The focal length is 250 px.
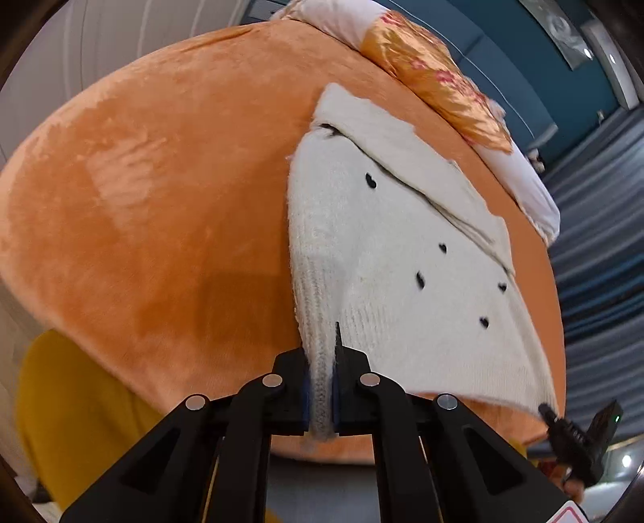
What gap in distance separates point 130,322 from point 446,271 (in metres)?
0.361

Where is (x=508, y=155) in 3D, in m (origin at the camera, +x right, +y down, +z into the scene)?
(0.767, -0.475, 0.736)

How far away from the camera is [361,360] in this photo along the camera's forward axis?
8.9 cm

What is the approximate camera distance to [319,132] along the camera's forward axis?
0.962 feet

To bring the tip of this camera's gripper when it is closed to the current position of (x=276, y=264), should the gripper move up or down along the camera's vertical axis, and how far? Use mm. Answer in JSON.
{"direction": "up", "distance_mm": 40}

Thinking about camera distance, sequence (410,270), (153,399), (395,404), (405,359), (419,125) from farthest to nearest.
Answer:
(419,125) → (410,270) → (405,359) → (153,399) → (395,404)

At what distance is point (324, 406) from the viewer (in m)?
0.081

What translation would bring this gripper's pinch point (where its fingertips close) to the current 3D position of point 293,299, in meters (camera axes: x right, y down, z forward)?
(-0.025, -0.009, 0.082)

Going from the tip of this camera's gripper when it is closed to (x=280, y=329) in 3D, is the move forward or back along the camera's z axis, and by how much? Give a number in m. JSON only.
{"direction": "forward", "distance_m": 0.067}

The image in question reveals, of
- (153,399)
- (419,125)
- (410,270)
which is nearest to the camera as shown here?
(153,399)

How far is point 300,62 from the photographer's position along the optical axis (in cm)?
41.5

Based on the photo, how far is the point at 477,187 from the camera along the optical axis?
1.948 feet

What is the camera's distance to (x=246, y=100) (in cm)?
28.2

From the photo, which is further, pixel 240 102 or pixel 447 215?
pixel 447 215

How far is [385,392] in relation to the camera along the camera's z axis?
6.9 centimetres

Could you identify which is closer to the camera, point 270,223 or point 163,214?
point 163,214

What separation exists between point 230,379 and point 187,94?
1.142ft

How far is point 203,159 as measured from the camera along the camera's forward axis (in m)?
0.218

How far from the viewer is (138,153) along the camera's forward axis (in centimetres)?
18.1

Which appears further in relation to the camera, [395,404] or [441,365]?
[441,365]

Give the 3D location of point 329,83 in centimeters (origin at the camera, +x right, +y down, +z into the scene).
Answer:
(1.4, -37.6, 40.0)

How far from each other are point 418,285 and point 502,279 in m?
0.306

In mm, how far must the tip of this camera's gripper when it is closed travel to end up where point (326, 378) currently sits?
43

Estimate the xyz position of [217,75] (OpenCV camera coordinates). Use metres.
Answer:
(-0.167, -0.310, 0.278)

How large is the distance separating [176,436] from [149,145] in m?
0.268

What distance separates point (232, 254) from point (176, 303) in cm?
6.3

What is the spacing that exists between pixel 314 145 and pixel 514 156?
3.302 feet
